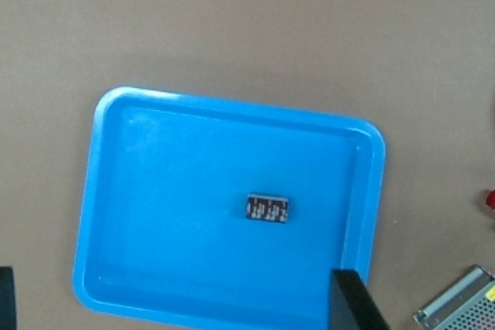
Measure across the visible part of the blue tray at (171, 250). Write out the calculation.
Real size: about 33.2 cm
Edge pixels: (84, 197), (371, 238)
Apparent size = sqrt((371 - 84)^2 + (238 - 197)^2) = 290 px
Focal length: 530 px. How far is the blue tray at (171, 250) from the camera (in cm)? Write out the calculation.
Distance = focal length * real size / apparent size = 530 * 33.2 / 290 = 60.7 cm
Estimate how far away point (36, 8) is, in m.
0.648
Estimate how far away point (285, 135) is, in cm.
63.2
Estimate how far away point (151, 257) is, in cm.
63.7
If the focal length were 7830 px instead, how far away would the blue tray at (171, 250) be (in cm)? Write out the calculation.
Distance = focal length * real size / apparent size = 7830 * 33.2 / 290 = 896.4 cm
